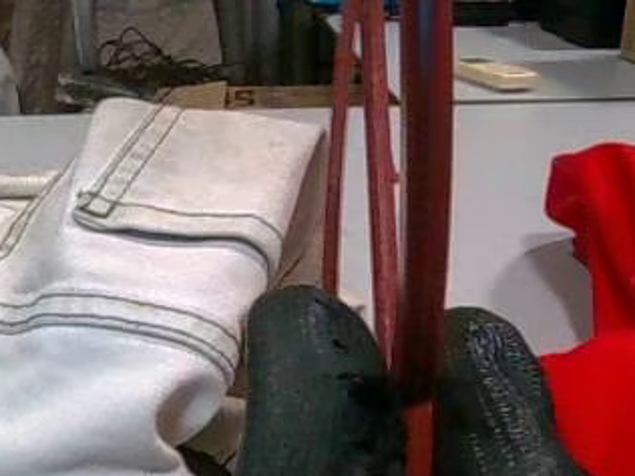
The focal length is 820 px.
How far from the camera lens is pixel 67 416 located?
194 mm

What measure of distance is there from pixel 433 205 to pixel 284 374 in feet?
0.07

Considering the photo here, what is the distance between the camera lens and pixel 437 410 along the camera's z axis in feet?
0.26

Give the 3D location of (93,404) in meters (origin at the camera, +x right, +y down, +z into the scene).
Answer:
(-0.054, 0.041, 0.195)

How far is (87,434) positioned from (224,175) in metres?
0.10

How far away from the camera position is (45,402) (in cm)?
19.8

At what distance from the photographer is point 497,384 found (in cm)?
7.5

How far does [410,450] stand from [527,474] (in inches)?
0.62

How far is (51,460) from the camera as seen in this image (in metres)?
0.19

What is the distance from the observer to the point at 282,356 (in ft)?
0.25

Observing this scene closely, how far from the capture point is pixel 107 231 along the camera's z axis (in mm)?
231

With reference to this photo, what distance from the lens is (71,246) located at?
0.23m

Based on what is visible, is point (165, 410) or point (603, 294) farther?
point (603, 294)

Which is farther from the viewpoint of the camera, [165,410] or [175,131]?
[175,131]

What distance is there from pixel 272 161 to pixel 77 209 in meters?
0.07

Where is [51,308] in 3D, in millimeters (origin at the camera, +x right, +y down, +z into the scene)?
(-70, 19, 213)

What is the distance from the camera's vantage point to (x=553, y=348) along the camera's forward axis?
0.37 meters

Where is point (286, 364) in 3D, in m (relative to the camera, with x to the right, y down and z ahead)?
(-0.003, 0.012, 0.075)
